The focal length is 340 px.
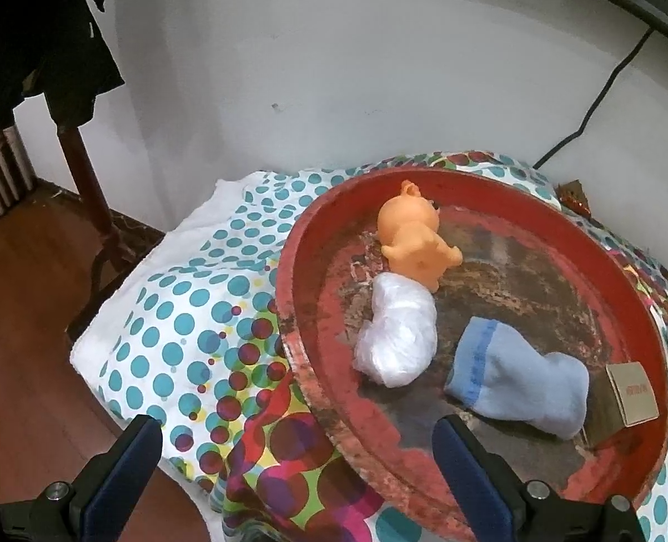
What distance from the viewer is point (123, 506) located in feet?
0.20

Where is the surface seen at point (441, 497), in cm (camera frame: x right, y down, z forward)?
(5.9, 11.3, 14.2)

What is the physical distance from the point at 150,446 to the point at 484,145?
0.51 m

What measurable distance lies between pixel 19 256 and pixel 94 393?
1480 millimetres

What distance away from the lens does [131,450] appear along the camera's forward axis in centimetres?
7.2

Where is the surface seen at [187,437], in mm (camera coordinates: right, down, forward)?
(-142, 161, 283)

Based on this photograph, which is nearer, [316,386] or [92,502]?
[92,502]

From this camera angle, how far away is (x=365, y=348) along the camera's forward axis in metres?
0.18

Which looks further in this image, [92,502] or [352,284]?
[352,284]

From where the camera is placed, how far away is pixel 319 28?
1.444 ft

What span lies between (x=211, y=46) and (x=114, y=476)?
2.350 ft

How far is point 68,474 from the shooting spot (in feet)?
1.82

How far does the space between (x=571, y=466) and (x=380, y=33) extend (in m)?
0.54

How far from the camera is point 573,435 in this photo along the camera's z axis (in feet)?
0.51

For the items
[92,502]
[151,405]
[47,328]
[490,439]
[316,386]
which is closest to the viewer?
[92,502]

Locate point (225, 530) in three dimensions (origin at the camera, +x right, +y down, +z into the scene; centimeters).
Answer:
(-7.5, 18.5, 18.4)

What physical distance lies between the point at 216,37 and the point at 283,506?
71.5 cm

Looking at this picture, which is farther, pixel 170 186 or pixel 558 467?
pixel 170 186

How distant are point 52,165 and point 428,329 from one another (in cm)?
211.0

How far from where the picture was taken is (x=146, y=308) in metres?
0.36

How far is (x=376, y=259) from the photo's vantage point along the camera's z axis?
0.875 feet

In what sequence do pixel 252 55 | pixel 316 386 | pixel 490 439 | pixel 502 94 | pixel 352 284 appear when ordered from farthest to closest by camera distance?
pixel 252 55, pixel 502 94, pixel 352 284, pixel 490 439, pixel 316 386

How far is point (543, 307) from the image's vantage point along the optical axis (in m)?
0.25
